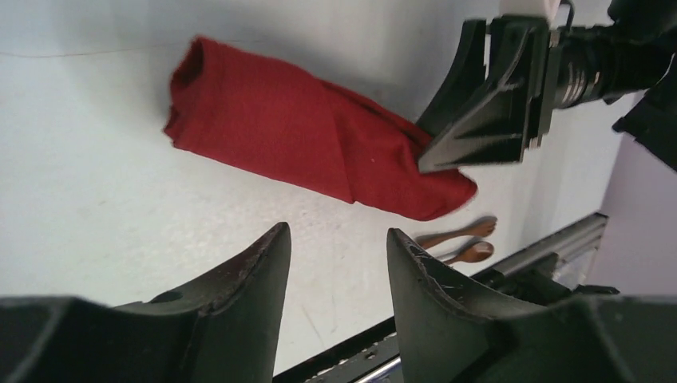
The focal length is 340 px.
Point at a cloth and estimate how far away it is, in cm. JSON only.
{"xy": [262, 117], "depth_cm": 20.6}
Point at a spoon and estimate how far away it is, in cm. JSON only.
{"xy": [481, 229], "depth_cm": 46.5}
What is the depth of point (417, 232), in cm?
39.8
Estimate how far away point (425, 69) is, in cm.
32.4
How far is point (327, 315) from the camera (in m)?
0.36
